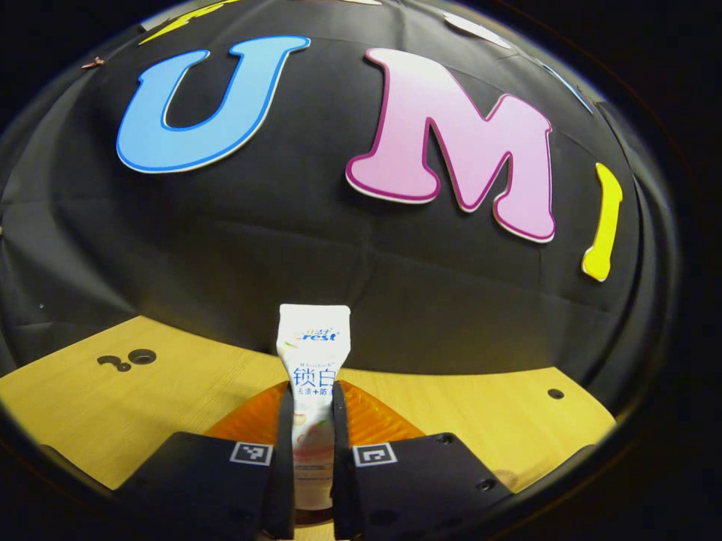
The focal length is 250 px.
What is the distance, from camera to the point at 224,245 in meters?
0.28

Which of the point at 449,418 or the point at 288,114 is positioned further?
the point at 449,418

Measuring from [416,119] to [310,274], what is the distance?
0.27 meters

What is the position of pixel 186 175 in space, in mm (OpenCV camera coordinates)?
(-228, -153, 240)

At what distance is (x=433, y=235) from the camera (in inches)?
11.68

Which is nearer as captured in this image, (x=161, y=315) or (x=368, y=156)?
(x=368, y=156)

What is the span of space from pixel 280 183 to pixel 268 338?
26.7 centimetres

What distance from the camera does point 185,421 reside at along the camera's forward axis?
0.17 meters

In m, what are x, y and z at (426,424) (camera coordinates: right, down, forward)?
(0.105, 0.239, 0.262)

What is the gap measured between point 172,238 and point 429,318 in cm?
40.6

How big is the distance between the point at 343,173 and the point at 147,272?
1.212 feet

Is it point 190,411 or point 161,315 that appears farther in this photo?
point 161,315

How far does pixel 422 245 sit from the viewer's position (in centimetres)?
30.1

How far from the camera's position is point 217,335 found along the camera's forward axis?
0.35 metres

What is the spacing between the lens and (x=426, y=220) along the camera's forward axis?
29.0cm

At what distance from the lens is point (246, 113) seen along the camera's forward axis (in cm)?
22.2

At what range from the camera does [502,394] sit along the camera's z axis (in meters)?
0.34
